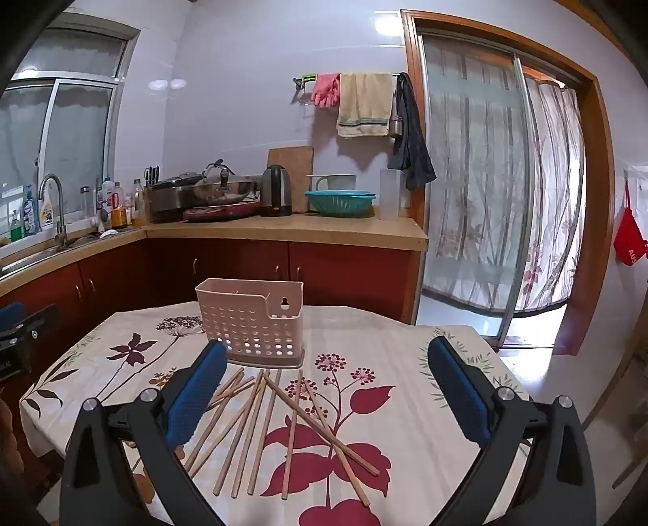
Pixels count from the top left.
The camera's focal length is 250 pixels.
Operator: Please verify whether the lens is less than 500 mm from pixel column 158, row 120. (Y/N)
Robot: N.
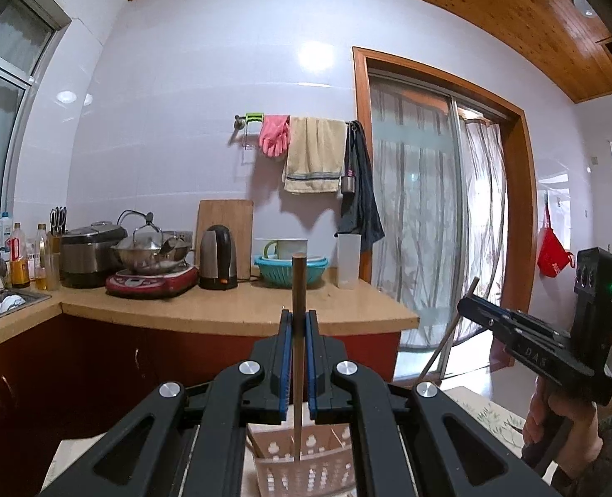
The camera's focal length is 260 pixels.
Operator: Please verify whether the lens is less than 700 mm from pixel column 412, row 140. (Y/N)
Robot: N.
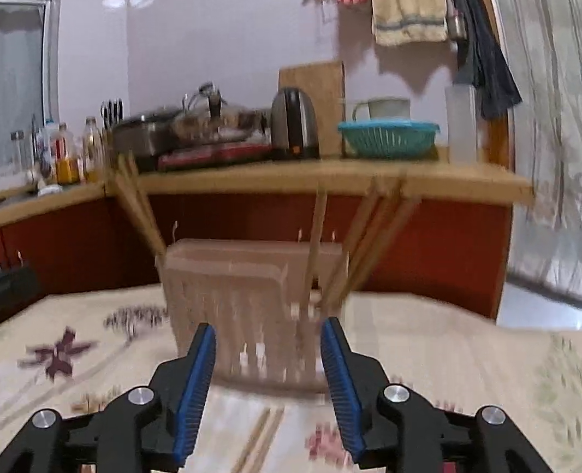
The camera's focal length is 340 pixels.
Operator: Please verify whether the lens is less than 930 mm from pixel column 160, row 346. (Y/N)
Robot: Y.
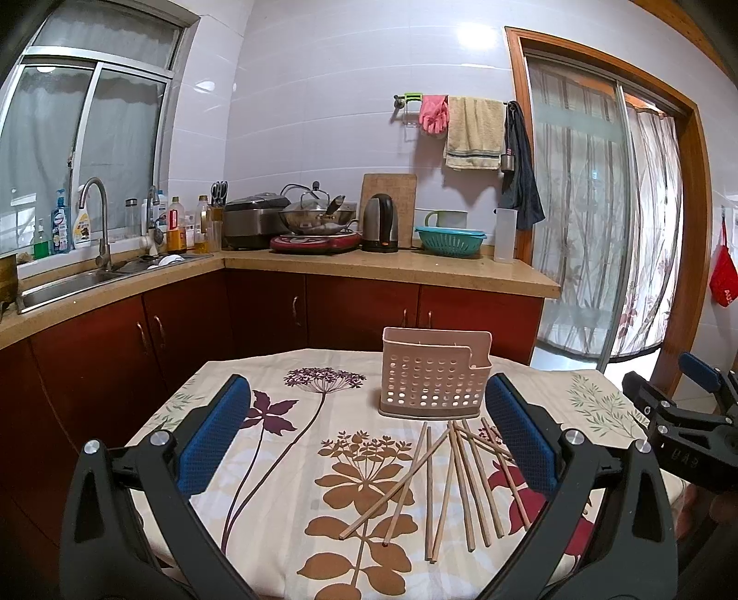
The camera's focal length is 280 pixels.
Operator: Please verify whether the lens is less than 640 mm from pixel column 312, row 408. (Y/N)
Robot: Y.
